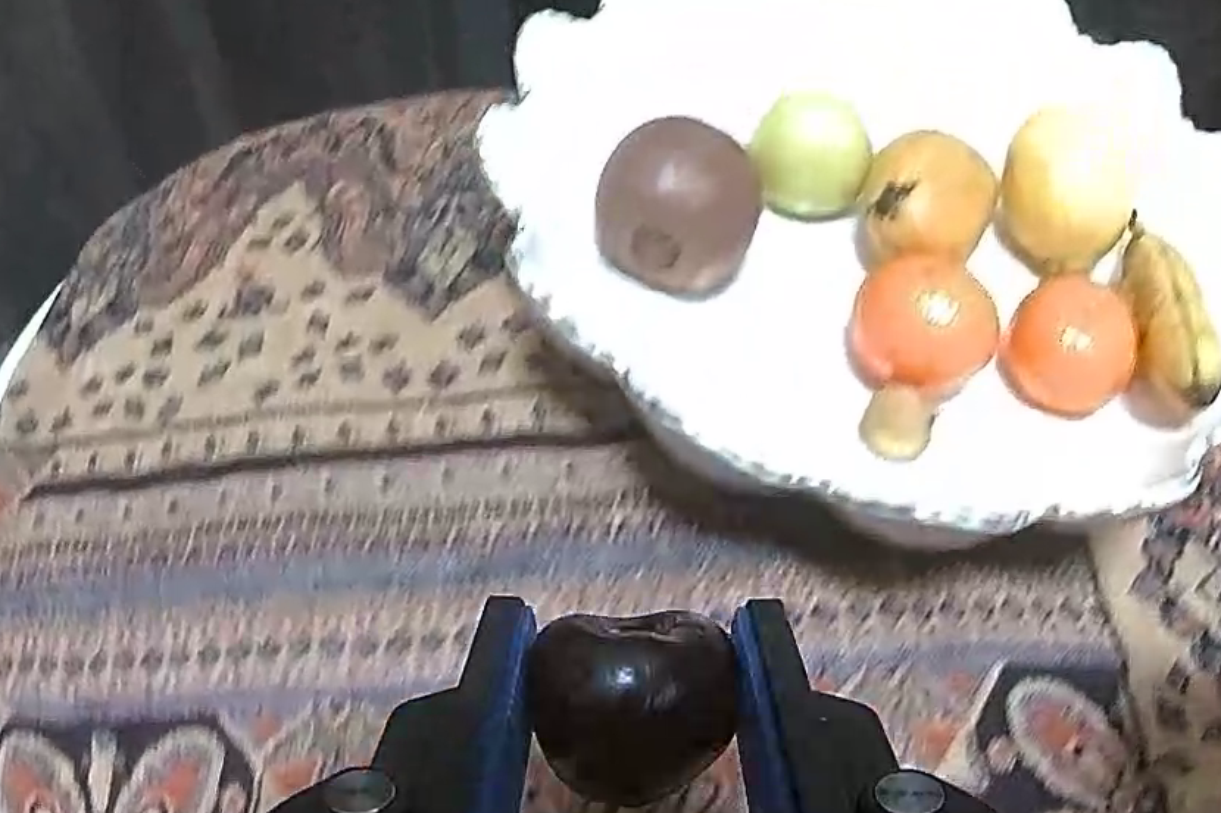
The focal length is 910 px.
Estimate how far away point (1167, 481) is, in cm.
20.3
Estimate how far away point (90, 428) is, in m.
0.285
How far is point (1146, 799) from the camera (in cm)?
21.0
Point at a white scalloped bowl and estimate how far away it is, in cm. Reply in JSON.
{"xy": [745, 382], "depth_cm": 29.0}
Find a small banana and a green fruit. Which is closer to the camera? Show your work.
Small banana: pixel (1161, 290), depth ≈ 26.6 cm
Green fruit: pixel (809, 150), depth ≈ 31.3 cm
Comparison: 26.6 < 31.3
Closer: small banana
